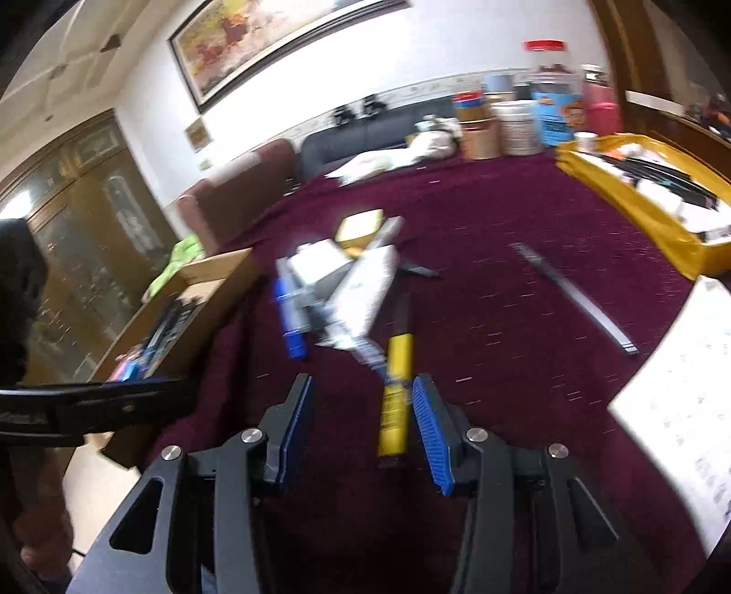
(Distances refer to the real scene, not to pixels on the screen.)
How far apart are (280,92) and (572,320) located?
2190 mm

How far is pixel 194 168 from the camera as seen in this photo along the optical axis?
7.144 ft

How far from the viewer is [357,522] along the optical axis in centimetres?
11.2

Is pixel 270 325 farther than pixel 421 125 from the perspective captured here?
No

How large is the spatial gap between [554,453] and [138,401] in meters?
0.15

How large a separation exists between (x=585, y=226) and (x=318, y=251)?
0.939 feet

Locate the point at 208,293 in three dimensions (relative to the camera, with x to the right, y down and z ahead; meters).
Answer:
(-0.231, -0.021, 0.370)

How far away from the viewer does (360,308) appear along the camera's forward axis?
0.22m

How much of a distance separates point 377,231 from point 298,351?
16.7cm

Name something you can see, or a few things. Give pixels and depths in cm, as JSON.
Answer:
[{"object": "yellow pen", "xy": [396, 389], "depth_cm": 16.3}]

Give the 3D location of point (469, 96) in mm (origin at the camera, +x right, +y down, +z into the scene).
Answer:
(186, -373, 367)

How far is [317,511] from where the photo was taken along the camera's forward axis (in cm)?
12.2

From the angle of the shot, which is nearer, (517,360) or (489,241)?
(517,360)

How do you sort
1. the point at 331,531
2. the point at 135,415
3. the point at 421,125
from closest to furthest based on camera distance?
the point at 135,415 < the point at 331,531 < the point at 421,125

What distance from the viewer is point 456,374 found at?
162 millimetres

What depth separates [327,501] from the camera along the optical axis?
0.12 metres

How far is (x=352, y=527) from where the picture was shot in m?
0.11

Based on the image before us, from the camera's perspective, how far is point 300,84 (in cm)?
144.7
